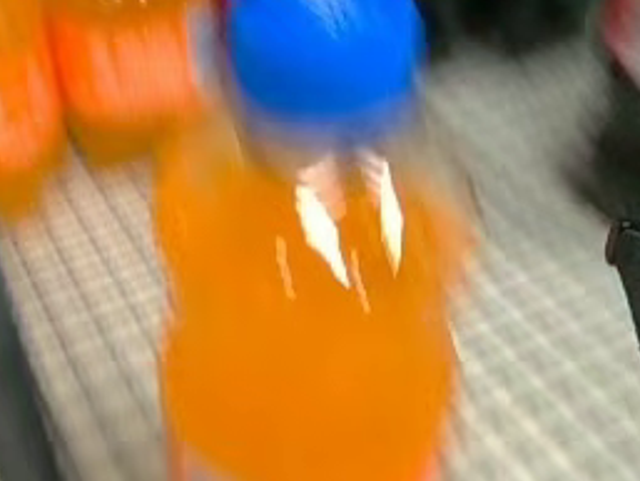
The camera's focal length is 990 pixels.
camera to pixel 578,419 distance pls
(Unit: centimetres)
30cm

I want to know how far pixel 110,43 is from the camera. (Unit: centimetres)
33cm

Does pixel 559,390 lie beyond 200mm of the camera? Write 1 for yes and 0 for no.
1

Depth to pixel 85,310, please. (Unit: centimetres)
32cm

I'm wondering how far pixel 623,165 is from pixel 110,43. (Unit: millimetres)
175mm

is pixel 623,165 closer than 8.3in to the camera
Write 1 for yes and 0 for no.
0

